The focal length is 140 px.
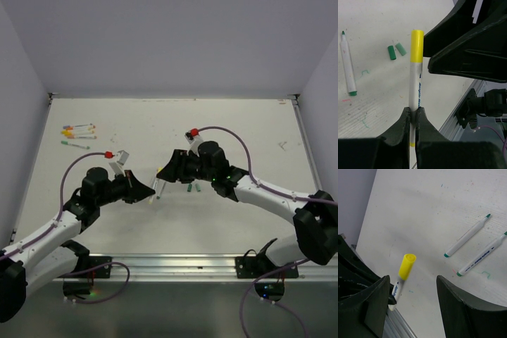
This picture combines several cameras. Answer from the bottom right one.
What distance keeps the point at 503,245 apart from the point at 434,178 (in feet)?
0.73

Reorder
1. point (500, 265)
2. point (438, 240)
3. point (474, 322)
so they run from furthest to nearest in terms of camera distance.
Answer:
point (438, 240), point (500, 265), point (474, 322)

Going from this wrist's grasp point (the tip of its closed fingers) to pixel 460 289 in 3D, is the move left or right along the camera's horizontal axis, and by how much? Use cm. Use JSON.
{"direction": "right", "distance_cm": 3.8}

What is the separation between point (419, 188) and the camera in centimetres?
36.8

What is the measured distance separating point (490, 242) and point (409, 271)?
6.55 inches

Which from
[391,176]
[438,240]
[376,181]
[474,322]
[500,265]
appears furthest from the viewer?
[376,181]

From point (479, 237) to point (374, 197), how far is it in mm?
454

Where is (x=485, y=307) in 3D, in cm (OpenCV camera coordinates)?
(3.1, 2.6, 6.9)

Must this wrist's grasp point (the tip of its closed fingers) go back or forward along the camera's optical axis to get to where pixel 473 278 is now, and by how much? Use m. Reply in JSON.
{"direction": "forward", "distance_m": 0.108}

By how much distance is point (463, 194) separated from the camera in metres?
0.28

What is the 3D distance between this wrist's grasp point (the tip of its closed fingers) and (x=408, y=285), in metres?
0.23

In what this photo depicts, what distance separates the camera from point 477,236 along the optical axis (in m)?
0.26

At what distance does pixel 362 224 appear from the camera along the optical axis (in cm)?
64.0

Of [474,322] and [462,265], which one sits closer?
[474,322]

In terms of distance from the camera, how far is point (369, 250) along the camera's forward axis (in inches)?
21.43

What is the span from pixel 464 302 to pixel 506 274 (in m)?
0.18

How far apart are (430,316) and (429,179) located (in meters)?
0.33

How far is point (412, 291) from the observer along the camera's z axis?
0.36m

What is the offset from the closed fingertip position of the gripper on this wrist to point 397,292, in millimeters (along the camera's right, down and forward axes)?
(-21, 29, 22)

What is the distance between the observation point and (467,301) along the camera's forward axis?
81 millimetres

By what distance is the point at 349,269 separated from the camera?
0.573 ft

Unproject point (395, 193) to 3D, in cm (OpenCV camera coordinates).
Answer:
(-8.8, -19.5, 44.5)

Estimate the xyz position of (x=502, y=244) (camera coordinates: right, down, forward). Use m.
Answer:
(0.128, -0.014, 0.229)

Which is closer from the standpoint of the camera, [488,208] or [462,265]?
[488,208]

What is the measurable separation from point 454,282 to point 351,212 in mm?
536

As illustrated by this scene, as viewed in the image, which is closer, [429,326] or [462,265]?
[462,265]

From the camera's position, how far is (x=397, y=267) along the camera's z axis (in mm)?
410
